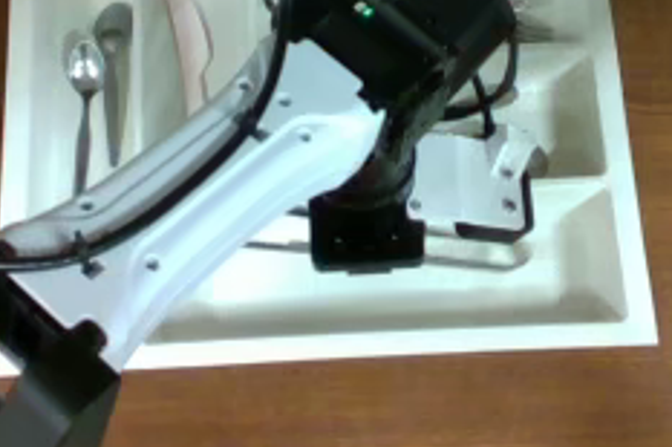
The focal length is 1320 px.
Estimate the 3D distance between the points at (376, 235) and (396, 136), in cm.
14.1
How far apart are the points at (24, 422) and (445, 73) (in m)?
0.256
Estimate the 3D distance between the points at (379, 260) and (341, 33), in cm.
19.5
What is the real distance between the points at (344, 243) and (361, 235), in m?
0.011
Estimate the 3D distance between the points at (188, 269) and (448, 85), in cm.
16.1
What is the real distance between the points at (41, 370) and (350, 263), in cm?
30.9
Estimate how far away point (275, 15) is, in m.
0.611
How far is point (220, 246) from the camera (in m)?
0.510
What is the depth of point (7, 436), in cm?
44.1
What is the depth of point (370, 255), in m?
0.730
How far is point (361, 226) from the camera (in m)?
0.738
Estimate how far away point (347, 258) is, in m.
0.730
